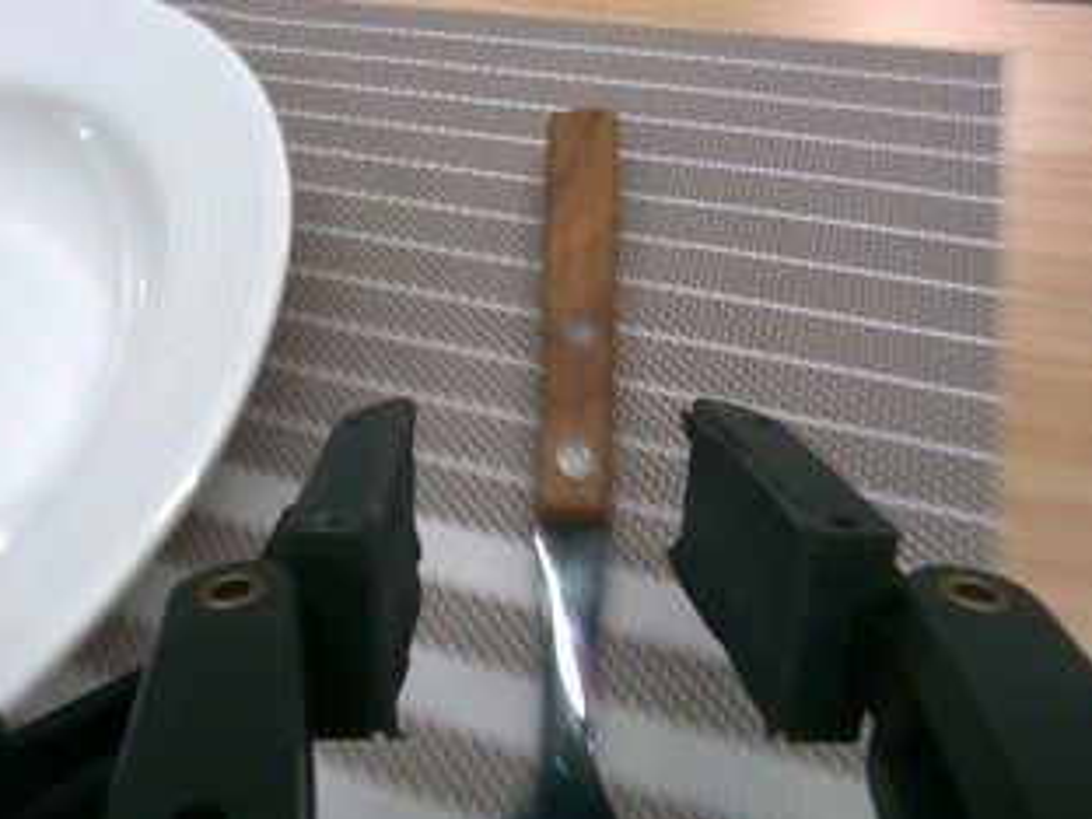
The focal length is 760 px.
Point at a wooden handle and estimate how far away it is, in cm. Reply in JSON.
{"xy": [582, 253], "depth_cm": 15.8}
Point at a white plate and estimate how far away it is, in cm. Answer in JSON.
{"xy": [19, 183], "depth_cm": 19.0}
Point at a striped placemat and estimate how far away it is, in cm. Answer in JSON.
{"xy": [813, 148], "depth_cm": 17.6}
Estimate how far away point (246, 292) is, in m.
0.134
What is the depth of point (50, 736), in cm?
6.3
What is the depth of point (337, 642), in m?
0.074
